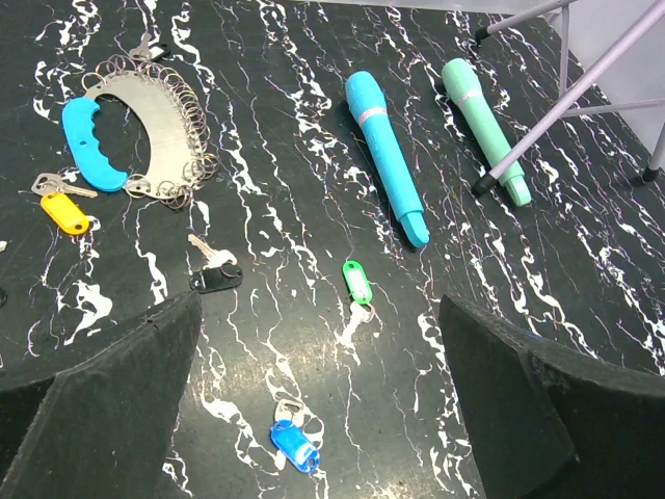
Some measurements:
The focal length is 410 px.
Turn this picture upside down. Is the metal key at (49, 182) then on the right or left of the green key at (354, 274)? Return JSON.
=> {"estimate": "right"}
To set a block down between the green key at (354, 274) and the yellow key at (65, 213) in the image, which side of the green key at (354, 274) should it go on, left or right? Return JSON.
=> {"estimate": "left"}
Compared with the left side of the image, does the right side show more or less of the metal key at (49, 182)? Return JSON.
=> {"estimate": "less"}
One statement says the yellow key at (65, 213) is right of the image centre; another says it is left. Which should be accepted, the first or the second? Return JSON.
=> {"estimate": "the second"}
